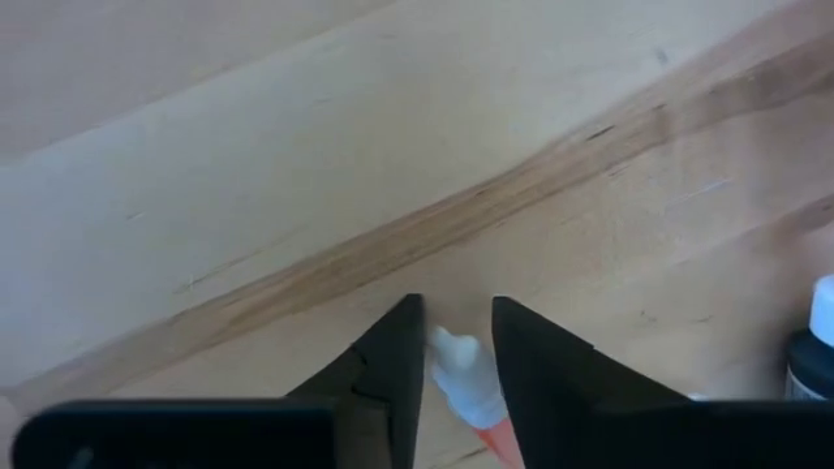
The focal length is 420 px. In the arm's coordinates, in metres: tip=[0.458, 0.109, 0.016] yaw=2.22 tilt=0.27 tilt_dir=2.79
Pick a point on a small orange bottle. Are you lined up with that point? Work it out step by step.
Small orange bottle: pixel (465, 390)
Spot straight below the gripper: (459, 311)
Offset right in the image ≈ -0.001 m
Offset up in the image ≈ -0.017 m
Image right, in the arm's axes = (cos(yaw), sin(yaw)) = (cos(2.22), sin(2.22)) = (-0.605, 0.797)
Image up, in the arm's axes = (-sin(yaw), cos(yaw)) = (-0.797, -0.605)
Move = offset right × image right + offset up × image up = -0.001 × (-0.605, 0.797) + (-0.017) × (-0.797, -0.605) = (0.014, 0.009) m
Goal = tip + move = (0.458, 0.109) + (0.014, 0.009) = (0.472, 0.118) m
Distance to move = √(0.014² + 0.009²) = 0.017 m
Lined up (within 0.02 m)? 0.017 < 0.02, so yes
